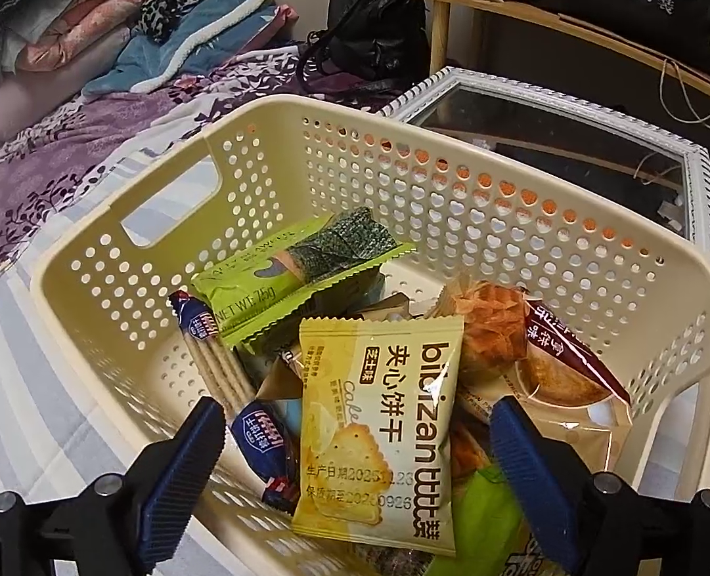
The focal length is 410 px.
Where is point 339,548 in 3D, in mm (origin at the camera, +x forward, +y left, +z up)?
(133, 6, -101)

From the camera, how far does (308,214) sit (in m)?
0.300

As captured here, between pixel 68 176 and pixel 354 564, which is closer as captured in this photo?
pixel 354 564

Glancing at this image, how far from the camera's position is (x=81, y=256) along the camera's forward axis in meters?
0.178

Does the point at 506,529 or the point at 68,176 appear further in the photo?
the point at 68,176

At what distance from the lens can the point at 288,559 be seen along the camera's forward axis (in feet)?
0.300

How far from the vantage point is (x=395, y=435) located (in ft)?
0.357

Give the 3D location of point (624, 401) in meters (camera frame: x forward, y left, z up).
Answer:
(0.115, -0.094, -0.039)

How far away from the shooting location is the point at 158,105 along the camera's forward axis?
0.756 meters

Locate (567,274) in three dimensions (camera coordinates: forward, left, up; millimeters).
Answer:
(190, -111, 7)

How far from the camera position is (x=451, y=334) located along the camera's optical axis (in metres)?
0.115

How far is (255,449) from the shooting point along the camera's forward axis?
0.485ft

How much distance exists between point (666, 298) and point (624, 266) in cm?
2.8

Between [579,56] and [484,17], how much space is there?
8.65 inches

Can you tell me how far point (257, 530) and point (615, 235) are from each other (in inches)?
7.38

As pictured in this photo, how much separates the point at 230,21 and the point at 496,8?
756 millimetres

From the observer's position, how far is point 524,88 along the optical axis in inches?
19.19

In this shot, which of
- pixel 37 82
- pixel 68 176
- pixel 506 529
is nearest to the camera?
pixel 506 529

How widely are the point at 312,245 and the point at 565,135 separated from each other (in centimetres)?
41.2

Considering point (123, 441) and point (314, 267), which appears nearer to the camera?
point (314, 267)

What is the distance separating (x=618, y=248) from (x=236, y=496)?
194 mm

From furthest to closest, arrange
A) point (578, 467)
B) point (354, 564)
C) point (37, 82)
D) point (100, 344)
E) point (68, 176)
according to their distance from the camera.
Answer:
1. point (37, 82)
2. point (68, 176)
3. point (100, 344)
4. point (354, 564)
5. point (578, 467)

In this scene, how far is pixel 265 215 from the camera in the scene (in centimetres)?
28.6
